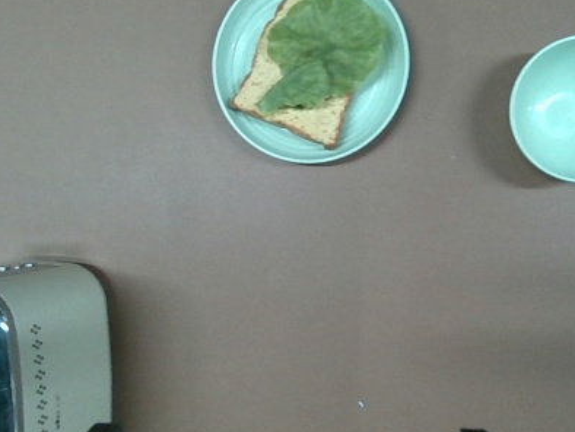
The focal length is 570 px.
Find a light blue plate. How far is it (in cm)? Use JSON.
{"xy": [378, 97], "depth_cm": 57.5}
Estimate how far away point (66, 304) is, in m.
0.534
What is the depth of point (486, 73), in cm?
57.2
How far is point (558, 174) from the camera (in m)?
0.537
